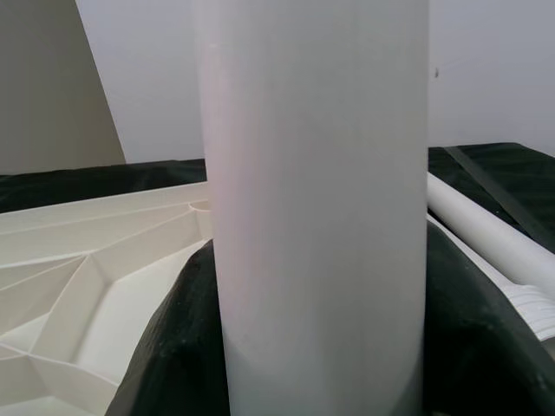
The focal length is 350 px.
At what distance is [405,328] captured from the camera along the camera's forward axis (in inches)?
2.28

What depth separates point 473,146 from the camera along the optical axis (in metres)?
0.499

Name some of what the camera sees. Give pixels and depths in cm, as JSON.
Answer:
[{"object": "held leg", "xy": [316, 217], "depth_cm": 5.4}]

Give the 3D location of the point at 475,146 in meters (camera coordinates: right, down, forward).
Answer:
(0.281, -0.080, 0.499)

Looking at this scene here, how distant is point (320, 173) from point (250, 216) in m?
0.013

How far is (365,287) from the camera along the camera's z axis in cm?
5.5

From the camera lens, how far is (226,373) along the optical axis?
6.3 centimetres

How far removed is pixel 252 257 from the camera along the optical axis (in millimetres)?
56

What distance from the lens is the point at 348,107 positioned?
0.054 m

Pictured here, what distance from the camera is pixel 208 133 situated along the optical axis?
0.200 feet

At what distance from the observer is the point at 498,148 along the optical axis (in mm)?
493

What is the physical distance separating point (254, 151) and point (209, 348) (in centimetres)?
3.3

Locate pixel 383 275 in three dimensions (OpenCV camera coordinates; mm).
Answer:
(17, 12, 56)

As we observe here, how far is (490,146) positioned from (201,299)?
1.779 feet
